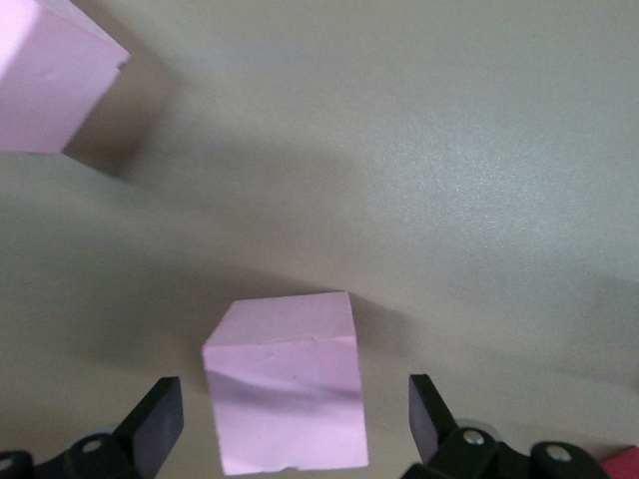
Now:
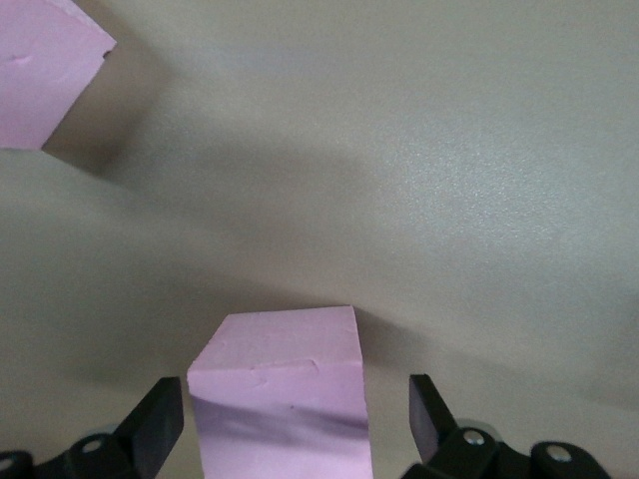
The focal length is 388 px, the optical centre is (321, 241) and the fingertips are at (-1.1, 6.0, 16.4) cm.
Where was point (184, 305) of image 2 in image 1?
[193, 293]
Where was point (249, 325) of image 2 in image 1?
[254, 309]
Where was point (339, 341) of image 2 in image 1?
[336, 321]
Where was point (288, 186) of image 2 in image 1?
[287, 183]
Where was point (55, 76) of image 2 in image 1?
[76, 87]
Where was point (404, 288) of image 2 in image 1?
[394, 275]
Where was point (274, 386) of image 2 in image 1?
[280, 359]
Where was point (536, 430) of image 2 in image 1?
[514, 401]
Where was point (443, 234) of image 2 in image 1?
[428, 225]
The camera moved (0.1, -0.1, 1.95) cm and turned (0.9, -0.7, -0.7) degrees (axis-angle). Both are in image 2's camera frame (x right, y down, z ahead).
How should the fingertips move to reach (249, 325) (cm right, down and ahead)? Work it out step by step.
Match in image 1: (254, 309)
Lens distortion: small
Without the rotation = (254, 309) rotated by (-0.9, 0.7, 0.7) degrees = (258, 314)
Shift in y = 314 - 325 = -11 px
Pixels from centre = 314 - 241 = 73 px
Depth = (focal length · move down - pixels from centre · move ahead) / shift = (388 · (-0.1) - 73 · 1.95) / (-11) = (-38.8 - 142.35) / (-11) = -181.15 / (-11) = 16.5 cm
Right of the camera = (x - centre x) · depth / focal length = (249 - 321) · 16.5 / 388 = -3.1 cm
Down from the camera = (y - centre y) · depth / focal length = (325 - 241) · 16.5 / 388 = 3.6 cm
Offset = (right, down, depth) - fingertips = (-3.1, 3.6, 16.5) - (-1.1, 6.0, 16.4) = (-2.0, -2.4, 0.1) cm
Would the fingertips close on that exact spot? no
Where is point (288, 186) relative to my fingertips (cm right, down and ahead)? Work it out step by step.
Match in image 1: (287, 183)
Lens distortion: small
Without the rotation = (287, 183) rotated by (-0.9, 0.7, 0.7) degrees = (293, 189)
Shift in x = 293 - 288 = 5 px, too small to triangulate
Estimated depth ≈ 18.2 cm
Right of the camera = (x - centre x) · depth / focal length = (288 - 321) · 18.2 / 388 = -1.5 cm
Down from the camera = (y - centre y) · depth / focal length = (186 - 241) · 18.2 / 388 = -2.6 cm
Offset = (right, down, depth) - fingertips = (-1.5, -2.6, 18.2) - (-1.1, 6.0, 16.4) = (-0.4, -8.6, 1.8) cm
Would the fingertips close on that exact spot? no
